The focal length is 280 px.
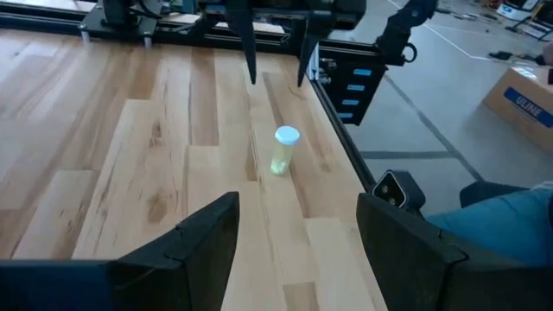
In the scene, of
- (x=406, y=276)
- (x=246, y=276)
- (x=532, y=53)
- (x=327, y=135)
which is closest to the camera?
(x=406, y=276)

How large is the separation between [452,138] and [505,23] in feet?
15.33

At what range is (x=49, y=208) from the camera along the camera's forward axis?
272 mm

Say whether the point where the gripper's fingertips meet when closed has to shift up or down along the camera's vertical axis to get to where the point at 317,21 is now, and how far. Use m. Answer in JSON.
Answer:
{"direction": "up", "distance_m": 0.167}

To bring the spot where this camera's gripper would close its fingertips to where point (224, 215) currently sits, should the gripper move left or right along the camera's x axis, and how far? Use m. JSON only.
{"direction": "left", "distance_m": 0.026}

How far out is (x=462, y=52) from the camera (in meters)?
3.73

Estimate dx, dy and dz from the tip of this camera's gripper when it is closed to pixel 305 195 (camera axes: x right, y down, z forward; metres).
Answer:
(0.023, 0.027, 0.233)

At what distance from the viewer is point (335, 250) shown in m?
0.30

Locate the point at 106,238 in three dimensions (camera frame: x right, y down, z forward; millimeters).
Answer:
(-162, 75, 261)

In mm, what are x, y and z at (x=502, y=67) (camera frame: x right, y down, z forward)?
(2920, -1179, 3607)

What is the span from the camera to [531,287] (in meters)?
0.04

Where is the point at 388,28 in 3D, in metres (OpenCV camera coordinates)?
(0.257, -0.302, 0.650)

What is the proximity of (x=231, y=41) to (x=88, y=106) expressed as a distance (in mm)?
315

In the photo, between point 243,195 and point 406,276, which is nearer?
point 406,276

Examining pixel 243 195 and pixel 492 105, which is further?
pixel 492 105

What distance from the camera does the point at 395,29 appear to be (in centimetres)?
64.2

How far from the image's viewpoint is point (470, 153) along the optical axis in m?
2.06

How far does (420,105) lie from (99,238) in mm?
2663

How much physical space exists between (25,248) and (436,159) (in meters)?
2.13

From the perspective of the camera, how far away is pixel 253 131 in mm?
414

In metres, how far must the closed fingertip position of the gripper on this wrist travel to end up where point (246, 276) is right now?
0.18

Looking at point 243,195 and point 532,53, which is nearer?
point 243,195

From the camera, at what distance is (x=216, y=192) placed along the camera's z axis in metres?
0.32

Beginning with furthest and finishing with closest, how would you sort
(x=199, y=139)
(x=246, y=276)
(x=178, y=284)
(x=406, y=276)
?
1. (x=199, y=139)
2. (x=246, y=276)
3. (x=406, y=276)
4. (x=178, y=284)

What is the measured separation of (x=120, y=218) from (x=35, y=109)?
22.4 centimetres

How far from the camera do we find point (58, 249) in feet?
0.81

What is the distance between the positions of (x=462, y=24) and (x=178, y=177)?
5.90 m
